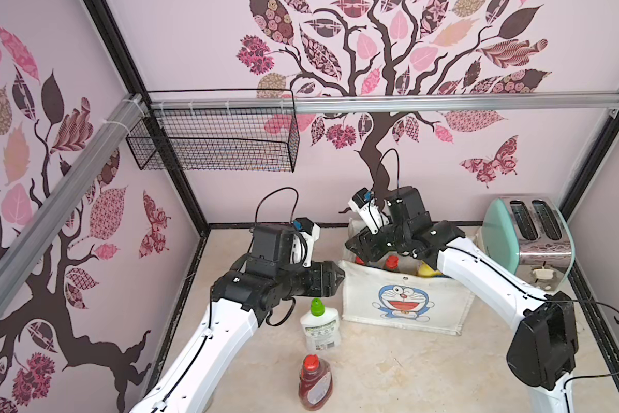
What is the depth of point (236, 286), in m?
0.54
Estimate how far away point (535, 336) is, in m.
0.52
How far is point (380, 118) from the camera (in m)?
1.01
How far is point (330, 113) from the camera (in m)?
1.00
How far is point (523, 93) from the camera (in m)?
0.96
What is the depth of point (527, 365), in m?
0.55
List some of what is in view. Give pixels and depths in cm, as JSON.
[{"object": "dark red soap bottle", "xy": [315, 383], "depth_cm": 77.4}, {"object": "black corner frame post", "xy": [139, 88], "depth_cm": 88.9}, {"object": "black wire basket", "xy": [259, 125], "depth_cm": 95.9}]
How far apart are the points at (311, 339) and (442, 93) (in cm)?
69.7
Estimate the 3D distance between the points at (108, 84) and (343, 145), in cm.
56.7
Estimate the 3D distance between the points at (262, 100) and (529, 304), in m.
0.79
